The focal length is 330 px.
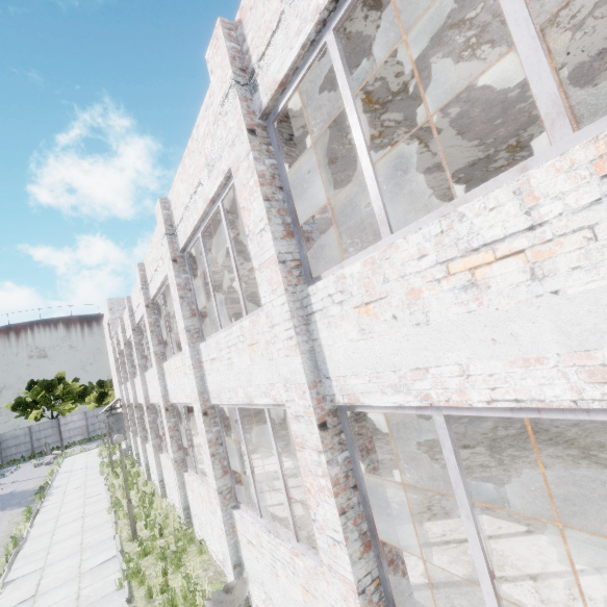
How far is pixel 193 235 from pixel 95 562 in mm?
10573

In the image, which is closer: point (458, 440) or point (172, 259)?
point (172, 259)

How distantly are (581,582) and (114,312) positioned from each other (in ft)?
98.1

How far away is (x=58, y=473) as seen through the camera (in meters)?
26.2

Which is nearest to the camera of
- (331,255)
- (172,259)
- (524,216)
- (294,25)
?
(524,216)

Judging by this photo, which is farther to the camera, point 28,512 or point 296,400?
point 28,512

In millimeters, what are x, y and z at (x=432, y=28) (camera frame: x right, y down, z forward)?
(1465, -3115, 3773)

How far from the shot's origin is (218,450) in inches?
283

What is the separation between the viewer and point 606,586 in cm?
387

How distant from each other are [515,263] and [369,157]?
156 centimetres

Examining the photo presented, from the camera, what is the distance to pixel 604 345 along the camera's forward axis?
5.37 ft

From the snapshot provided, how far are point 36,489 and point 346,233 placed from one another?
1052 inches

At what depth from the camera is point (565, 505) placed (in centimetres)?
548

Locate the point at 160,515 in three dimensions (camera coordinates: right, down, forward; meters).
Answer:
(-5.33, 7.94, 12.49)

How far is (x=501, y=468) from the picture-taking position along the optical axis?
286 inches

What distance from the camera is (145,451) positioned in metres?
18.0

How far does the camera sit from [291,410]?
155 inches

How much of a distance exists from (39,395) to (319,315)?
55338 mm

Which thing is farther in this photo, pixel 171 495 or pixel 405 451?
pixel 171 495

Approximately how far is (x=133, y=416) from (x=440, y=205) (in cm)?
2205

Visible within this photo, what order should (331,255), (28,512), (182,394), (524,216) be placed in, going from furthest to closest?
1. (28,512)
2. (331,255)
3. (182,394)
4. (524,216)

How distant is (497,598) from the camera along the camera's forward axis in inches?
95.3

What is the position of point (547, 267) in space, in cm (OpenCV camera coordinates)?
(133, -20, 180)
